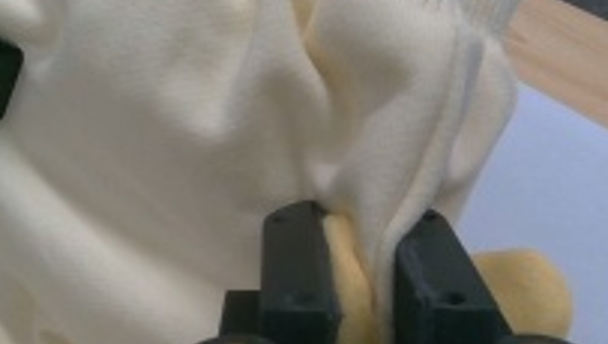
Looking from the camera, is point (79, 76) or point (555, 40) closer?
point (79, 76)

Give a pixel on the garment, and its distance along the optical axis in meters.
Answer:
(256, 52), 0.099 meters

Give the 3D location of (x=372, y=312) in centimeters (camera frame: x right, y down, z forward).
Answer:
(1.0, 2.0, 9.3)

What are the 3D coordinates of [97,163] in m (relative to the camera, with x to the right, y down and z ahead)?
(-0.038, -0.002, 0.120)

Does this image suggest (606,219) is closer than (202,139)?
No

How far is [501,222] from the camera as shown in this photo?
0.243m

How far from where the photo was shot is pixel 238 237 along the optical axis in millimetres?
119

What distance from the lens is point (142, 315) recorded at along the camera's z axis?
123 mm

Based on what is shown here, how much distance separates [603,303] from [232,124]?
0.561 ft

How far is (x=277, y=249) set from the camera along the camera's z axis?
0.091 metres

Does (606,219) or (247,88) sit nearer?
(247,88)

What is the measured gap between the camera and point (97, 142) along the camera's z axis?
0.116 meters

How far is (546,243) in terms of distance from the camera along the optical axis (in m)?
0.236

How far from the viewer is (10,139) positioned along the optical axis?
0.133m

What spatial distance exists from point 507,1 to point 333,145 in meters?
0.040

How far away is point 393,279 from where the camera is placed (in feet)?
0.301

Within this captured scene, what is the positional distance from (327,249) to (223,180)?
0.088 ft
